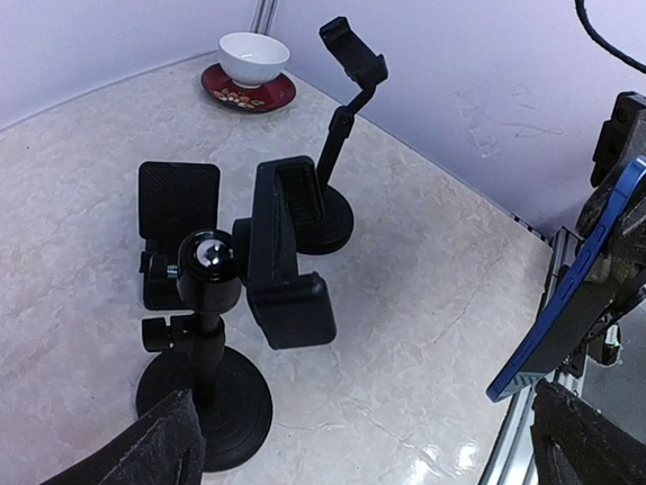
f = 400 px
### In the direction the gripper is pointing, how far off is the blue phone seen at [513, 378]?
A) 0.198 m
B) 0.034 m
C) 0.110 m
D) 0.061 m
D

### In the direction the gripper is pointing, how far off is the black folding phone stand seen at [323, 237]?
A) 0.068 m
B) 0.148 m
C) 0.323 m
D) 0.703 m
C

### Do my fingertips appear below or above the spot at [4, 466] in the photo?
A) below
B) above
B

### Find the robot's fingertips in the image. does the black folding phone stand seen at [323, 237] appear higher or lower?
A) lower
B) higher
B

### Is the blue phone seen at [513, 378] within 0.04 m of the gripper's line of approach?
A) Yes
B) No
B

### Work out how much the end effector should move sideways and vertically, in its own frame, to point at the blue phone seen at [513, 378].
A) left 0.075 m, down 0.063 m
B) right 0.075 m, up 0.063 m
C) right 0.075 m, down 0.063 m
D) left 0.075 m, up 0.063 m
C

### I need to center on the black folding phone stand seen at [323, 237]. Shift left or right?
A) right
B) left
B

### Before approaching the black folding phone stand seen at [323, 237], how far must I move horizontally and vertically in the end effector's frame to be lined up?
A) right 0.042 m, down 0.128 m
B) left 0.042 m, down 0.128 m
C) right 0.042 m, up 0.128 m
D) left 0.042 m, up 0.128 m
B

